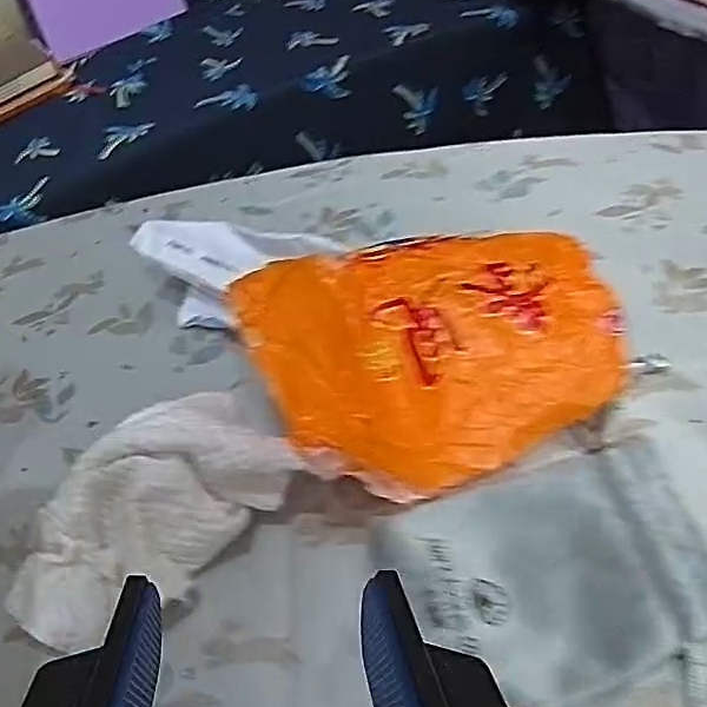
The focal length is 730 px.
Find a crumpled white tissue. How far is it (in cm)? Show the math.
Position in the image: (138, 511)
Edges: (83, 453), (196, 578)
Size in the image = sqrt((196 - 83)**2 + (578 - 453)**2) = 169 px
Physical size ~ 5.3 cm
Distance from the camera = focal length * physical size / size in the image = 730 * 5.3 / 169 = 22.9 cm
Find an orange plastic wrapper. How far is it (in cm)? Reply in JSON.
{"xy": [433, 358], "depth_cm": 22.4}
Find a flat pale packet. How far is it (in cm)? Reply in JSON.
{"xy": [562, 570], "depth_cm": 19.3}
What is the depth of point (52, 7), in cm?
70.3
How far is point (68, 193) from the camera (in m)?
0.514
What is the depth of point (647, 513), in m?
0.192
